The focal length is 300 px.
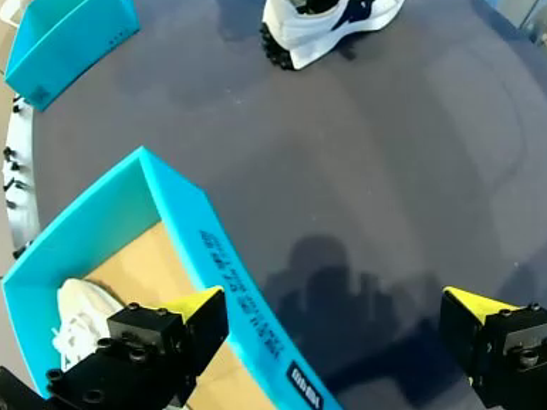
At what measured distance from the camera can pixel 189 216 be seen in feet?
0.91

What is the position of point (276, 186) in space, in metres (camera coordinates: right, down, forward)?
(0.003, -0.023, 0.372)

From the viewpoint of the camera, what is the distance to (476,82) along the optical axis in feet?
1.16

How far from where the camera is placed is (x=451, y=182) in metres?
0.33

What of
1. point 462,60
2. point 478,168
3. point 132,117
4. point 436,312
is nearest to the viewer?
point 436,312

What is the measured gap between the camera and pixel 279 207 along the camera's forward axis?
0.36 meters

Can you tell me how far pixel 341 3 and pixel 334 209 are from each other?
0.899 feet

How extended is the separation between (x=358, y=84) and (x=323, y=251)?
23.7 cm

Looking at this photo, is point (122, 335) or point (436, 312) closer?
point (122, 335)

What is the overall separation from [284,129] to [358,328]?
0.871 feet

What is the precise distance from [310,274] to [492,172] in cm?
27.6

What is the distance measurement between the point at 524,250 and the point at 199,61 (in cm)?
56.8

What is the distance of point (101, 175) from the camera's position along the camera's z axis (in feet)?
1.42

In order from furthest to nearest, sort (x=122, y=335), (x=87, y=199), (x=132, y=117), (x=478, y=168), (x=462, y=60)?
(x=132, y=117) → (x=462, y=60) → (x=478, y=168) → (x=87, y=199) → (x=122, y=335)

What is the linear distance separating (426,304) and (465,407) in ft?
0.54

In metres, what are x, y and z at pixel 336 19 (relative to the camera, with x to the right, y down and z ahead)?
(0.076, -0.256, 0.350)

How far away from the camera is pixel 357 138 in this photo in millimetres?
368

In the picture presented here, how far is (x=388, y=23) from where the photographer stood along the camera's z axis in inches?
16.00

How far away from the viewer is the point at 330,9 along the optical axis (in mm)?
330

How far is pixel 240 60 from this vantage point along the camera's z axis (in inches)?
17.07

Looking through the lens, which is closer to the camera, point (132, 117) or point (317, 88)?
point (317, 88)

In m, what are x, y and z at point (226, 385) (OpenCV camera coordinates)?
(-0.068, 0.222, 0.323)

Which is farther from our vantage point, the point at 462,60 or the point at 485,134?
the point at 462,60
